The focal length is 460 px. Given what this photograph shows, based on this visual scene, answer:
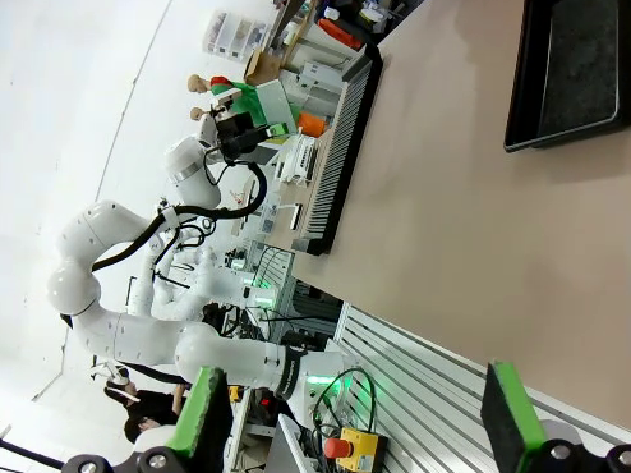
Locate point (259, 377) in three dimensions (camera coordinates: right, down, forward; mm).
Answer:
(-130, 323, 1021)

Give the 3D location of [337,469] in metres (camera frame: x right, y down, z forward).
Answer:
(0.043, 0.498, 0.899)

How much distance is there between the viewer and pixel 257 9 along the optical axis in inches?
203.30

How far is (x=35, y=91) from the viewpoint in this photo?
181.13 inches

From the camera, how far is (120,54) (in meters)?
4.820

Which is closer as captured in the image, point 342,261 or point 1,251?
point 342,261

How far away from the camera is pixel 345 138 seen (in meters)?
0.997

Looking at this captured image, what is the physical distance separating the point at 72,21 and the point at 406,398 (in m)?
5.720

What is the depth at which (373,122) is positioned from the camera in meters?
0.918

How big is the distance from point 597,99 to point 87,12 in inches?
231.48

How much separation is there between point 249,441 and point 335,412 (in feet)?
4.850

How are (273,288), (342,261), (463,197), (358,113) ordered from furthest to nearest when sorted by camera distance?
(273,288)
(358,113)
(342,261)
(463,197)

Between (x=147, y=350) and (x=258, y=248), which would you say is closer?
(x=147, y=350)

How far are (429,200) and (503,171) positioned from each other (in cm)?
15.6

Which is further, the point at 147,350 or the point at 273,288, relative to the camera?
the point at 273,288

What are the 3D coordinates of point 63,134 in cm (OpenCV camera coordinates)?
(-296.9, -119.2, 476.8)

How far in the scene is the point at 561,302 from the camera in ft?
1.007

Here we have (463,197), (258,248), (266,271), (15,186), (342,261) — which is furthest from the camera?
(15,186)

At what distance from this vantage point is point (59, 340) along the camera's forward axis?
16.495ft

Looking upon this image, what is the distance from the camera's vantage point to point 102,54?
476.4 cm

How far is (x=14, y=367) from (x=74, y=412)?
108.8cm

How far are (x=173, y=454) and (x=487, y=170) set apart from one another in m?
0.438

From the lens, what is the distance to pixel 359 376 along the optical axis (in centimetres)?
97.9
